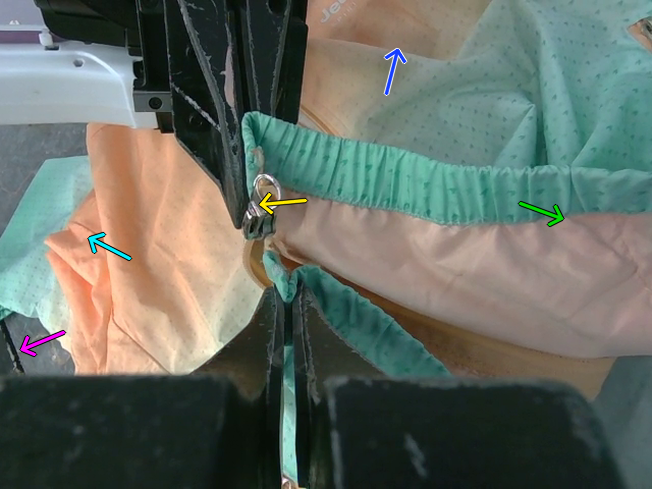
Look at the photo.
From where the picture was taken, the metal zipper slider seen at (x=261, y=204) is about 5.6 inches away.
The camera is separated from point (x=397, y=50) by 11.5 inches.
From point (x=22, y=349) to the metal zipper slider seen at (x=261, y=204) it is 17.3 inches.
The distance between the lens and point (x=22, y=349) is 17.4 inches.
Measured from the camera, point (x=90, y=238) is 16.0 inches away.
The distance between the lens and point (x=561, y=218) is 5.5 inches.
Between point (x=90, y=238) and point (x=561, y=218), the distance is 15.8 inches.
